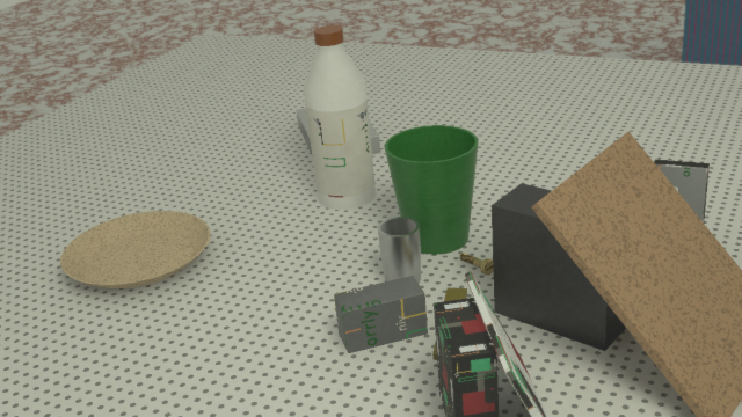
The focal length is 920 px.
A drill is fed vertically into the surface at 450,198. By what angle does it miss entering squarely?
83 deg

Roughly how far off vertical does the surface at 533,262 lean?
0 deg

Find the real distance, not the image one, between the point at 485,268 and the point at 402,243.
8.4 cm

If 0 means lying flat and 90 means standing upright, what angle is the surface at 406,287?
0 deg

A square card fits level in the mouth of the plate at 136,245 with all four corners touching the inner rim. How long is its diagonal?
14.5 cm

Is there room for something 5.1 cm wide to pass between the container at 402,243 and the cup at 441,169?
no

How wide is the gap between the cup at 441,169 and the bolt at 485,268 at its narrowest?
2.1 cm

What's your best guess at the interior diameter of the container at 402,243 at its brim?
3.3 cm

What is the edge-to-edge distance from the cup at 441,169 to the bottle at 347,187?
6.9 cm

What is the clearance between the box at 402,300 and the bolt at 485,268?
8.5 cm

